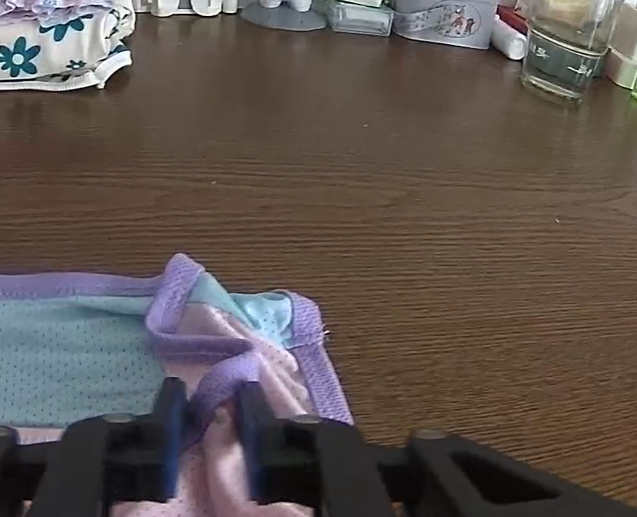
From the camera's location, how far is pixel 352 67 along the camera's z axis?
43.0 centimetres

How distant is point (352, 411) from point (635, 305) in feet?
0.540

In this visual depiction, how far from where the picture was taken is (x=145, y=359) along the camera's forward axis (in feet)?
0.591

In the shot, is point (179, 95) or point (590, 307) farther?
point (179, 95)

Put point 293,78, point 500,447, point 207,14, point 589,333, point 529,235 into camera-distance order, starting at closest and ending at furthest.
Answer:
point 500,447 < point 589,333 < point 529,235 < point 293,78 < point 207,14

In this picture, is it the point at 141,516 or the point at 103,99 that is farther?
the point at 103,99

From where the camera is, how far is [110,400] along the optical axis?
165 millimetres

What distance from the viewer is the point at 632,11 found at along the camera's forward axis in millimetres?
504

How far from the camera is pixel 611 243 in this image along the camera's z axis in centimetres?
29.1

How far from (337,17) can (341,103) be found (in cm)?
17.7

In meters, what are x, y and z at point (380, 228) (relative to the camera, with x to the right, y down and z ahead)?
(0.029, -0.014, 0.266)

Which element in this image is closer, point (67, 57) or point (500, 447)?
point (500, 447)

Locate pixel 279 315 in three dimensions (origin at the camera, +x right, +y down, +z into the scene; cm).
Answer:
(-1.3, 2.0, 19.8)

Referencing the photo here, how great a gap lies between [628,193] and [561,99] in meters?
0.150

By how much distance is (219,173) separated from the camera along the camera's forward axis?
0.283m

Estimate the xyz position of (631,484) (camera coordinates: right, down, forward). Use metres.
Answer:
(0.116, 0.079, 0.172)

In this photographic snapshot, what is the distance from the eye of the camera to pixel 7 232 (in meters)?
0.223

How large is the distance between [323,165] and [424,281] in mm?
96

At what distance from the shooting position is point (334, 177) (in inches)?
11.62

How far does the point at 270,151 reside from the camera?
30.8 centimetres

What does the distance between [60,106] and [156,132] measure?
0.076 m

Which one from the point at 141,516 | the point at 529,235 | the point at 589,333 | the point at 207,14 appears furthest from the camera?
the point at 207,14

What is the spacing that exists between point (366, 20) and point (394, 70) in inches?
3.81
